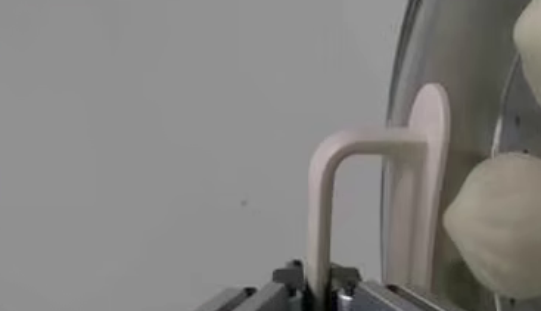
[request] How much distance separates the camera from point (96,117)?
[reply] roughly 493mm
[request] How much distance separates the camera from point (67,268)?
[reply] roughly 522mm
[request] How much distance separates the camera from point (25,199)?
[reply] roughly 504mm
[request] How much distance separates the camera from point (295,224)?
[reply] roughly 531mm
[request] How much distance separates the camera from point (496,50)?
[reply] roughly 268mm
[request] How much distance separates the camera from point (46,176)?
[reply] roughly 500mm
